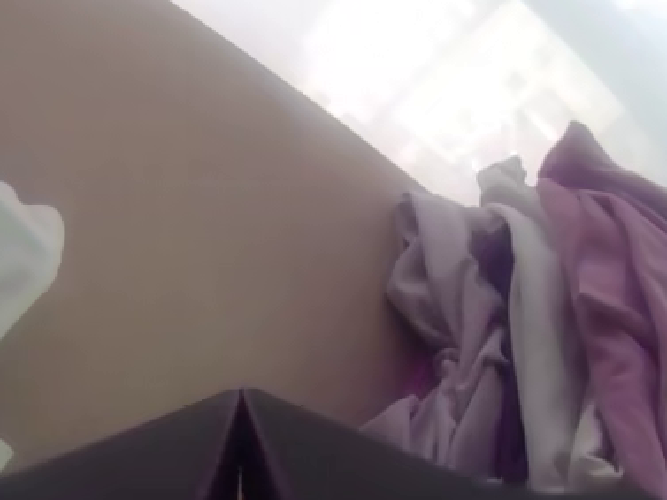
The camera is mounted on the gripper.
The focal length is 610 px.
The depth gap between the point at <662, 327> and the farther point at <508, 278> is 86 mm.
